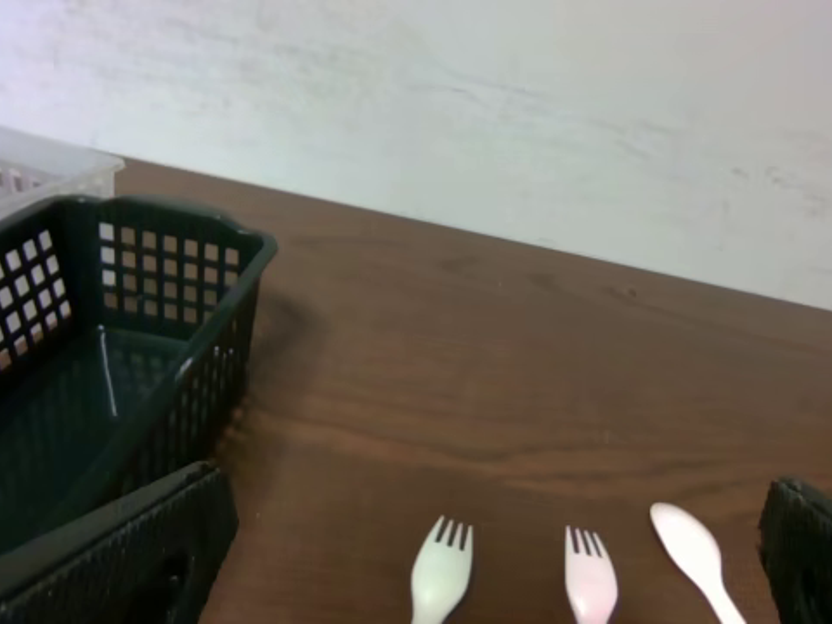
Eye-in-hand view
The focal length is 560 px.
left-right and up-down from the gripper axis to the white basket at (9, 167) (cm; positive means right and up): -31.3, 0.6
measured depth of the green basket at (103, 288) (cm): 34.0
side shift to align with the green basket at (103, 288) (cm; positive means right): -23.9
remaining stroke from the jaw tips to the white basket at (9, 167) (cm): 29.0
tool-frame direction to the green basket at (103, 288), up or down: down
